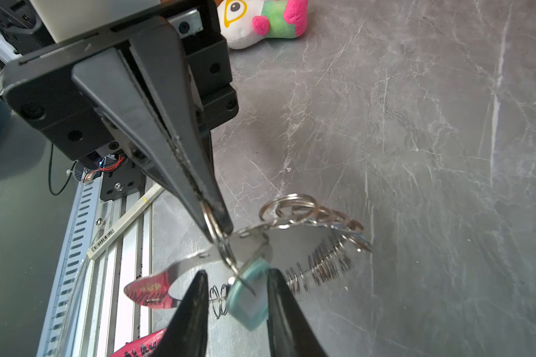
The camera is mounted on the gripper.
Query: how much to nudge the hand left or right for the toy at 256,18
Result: My estimate is 0.029 m right.
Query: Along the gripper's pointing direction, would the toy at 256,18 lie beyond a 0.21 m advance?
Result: yes
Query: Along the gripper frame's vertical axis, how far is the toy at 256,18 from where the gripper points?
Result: Move the gripper 0.097 m up.
